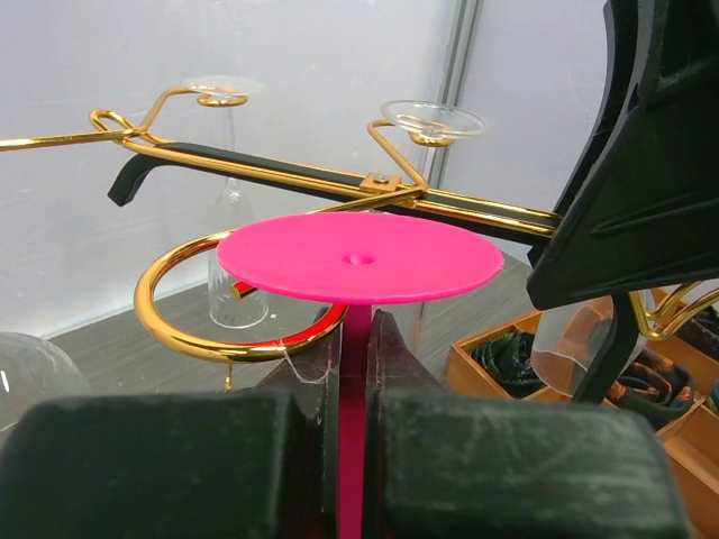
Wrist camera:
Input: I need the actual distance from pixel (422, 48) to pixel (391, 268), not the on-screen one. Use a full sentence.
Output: Going straight from pixel (422, 48) to pixel (391, 268) covers 67.9 cm.
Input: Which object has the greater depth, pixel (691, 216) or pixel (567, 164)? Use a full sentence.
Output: Between pixel (691, 216) and pixel (567, 164), the one lying at greater depth is pixel (567, 164).
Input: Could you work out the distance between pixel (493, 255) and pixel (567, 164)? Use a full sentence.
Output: Measured point to point, pixel (493, 255) and pixel (567, 164) are 62.7 cm apart.
